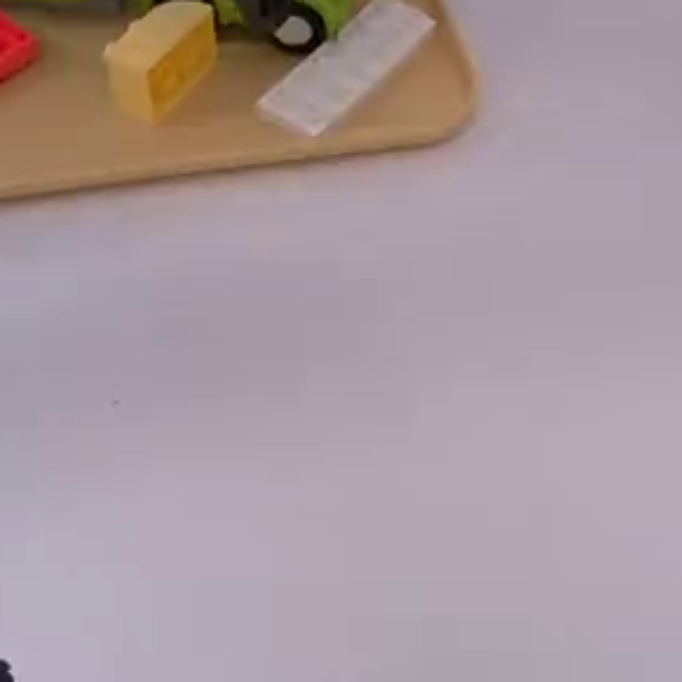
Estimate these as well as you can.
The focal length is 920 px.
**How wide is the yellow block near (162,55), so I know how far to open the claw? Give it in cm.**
3.3cm.

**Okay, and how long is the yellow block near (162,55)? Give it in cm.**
5.6cm.

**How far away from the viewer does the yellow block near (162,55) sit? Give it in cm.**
37.3cm.

